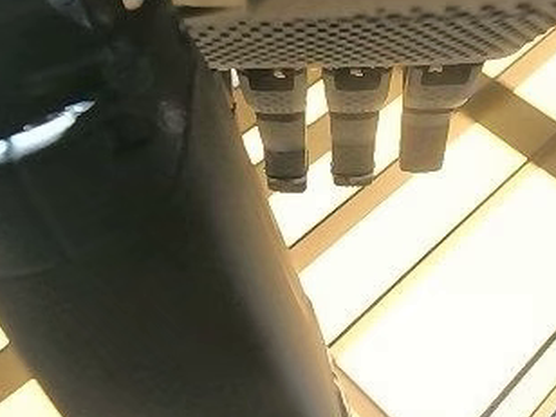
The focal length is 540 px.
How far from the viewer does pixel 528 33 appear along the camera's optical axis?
2.81 inches

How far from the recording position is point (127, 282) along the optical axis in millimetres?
57

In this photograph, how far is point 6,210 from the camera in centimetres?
5.5

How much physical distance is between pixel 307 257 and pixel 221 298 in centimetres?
85.6

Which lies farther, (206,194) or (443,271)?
(443,271)

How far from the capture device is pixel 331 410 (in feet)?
0.253

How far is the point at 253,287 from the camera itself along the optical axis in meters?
0.064

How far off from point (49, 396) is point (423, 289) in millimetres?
864

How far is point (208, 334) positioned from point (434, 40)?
0.160ft

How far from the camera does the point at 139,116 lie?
55mm

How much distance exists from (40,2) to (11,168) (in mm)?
15

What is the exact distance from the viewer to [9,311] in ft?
0.199

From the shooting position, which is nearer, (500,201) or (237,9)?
(237,9)

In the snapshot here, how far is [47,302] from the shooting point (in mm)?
58

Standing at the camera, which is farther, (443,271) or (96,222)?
(443,271)

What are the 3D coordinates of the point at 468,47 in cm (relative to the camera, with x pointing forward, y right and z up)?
(7.8, 2.6, 2.2)

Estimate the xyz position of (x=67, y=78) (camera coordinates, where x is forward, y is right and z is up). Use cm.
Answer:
(5.4, -2.0, 1.2)

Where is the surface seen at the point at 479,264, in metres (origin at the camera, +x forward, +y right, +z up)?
(0.901, 0.336, -0.093)

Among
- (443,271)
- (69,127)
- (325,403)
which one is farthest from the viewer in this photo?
(443,271)

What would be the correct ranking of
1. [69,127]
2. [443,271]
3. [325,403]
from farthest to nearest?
[443,271]
[325,403]
[69,127]

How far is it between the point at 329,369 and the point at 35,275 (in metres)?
0.043

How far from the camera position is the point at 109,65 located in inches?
2.14
